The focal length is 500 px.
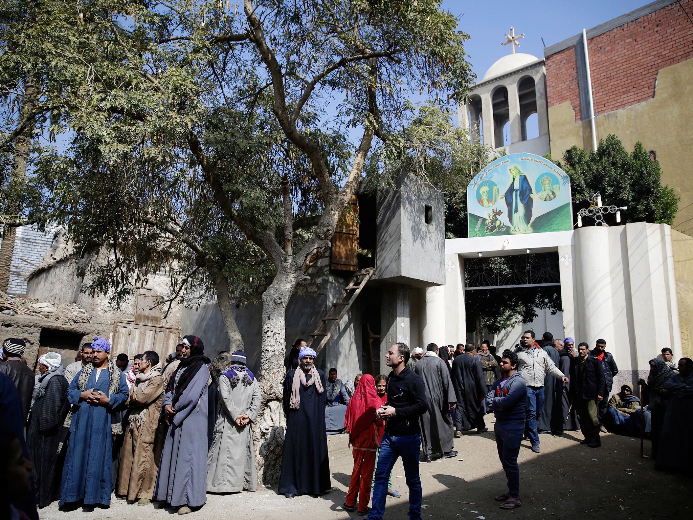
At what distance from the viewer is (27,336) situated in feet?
44.2

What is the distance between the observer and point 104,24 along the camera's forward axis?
9227 mm

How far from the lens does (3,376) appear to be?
2.61 metres

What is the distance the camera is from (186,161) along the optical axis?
378 inches

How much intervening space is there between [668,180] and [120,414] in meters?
23.3

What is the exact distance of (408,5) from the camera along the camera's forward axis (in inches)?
377

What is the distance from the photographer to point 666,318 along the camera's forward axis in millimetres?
13406

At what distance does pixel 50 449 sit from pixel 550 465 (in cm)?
663

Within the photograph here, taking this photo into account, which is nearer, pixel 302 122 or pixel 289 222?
pixel 289 222

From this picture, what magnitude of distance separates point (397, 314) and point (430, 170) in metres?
4.09

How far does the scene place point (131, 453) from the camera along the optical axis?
5762 millimetres

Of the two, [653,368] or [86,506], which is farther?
[653,368]

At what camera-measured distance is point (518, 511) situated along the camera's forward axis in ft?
18.0

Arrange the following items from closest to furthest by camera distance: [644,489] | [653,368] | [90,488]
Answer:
[90,488] → [644,489] → [653,368]

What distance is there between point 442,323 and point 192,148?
9.43 metres

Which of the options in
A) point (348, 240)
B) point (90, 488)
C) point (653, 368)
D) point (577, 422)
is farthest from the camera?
point (348, 240)

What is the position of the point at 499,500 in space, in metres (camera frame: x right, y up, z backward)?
(1.77, -2.77, -5.78)

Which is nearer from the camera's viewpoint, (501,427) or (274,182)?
(501,427)

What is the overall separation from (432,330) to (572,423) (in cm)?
583

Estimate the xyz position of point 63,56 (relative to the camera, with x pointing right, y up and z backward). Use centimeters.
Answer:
(-480, 345, -847)

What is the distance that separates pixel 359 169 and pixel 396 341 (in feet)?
19.1

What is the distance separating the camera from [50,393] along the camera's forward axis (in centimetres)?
543

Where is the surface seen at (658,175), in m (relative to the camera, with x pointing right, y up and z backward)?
(12.43, 3.36, -19.89)
